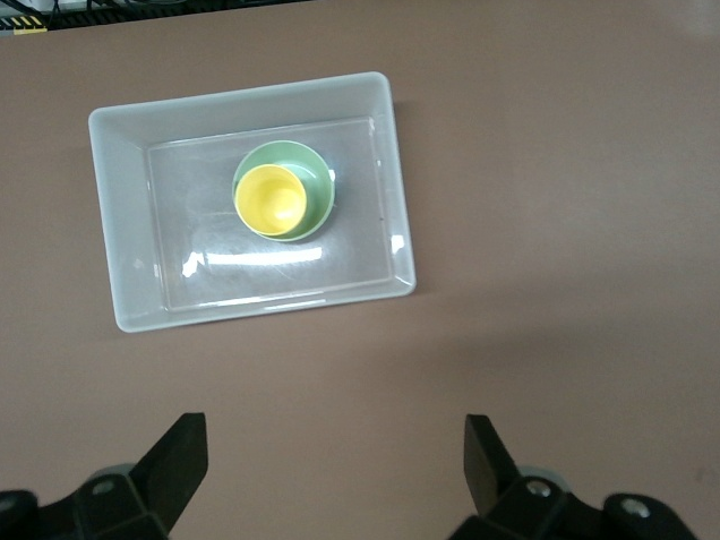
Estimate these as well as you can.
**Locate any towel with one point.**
I'd need a view that shows the towel, and this one doesn't.

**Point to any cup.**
<270, 199>

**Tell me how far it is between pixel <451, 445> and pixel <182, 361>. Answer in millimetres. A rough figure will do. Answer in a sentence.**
A straight line from pixel <451, 445> to pixel <182, 361> would be 364 mm long.

